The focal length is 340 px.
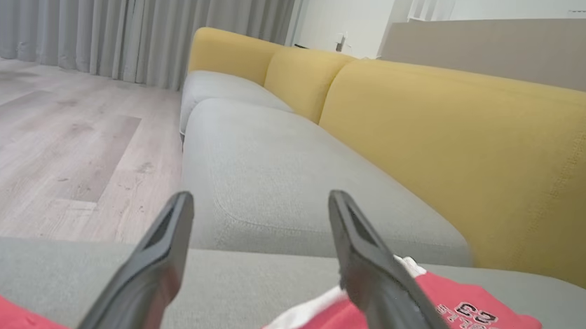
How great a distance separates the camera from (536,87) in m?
0.81

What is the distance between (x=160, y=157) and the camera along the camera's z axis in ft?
5.16

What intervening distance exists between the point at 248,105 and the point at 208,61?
139.4cm

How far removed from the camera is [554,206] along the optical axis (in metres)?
0.68

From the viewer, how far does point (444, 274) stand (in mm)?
496

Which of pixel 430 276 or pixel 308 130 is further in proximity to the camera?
pixel 308 130

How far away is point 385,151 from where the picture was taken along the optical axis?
3.745 feet

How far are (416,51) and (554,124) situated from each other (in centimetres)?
101.9

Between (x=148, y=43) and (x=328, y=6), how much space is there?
1.74 meters

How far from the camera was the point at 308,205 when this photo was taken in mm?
628

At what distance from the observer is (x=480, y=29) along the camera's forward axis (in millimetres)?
1297

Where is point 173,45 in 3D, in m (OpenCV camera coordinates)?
(-1.159, -1.164, 3.262)

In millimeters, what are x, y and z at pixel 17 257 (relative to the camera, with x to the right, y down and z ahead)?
(-256, 87, 288)

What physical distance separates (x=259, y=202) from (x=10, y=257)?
370 mm

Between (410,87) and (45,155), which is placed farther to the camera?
(45,155)

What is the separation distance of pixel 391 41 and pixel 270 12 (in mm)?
1987

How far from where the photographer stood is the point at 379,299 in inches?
2.85

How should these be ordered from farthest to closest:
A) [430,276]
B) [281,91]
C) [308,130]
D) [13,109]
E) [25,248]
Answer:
[281,91], [13,109], [308,130], [430,276], [25,248]

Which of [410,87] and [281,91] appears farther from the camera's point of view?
[281,91]

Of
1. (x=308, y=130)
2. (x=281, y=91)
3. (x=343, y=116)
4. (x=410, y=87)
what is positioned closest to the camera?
(x=410, y=87)

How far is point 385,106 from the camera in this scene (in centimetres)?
119.4

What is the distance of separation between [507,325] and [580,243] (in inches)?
20.63

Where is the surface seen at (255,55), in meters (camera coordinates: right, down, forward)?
(-0.291, -0.842, 2.661)
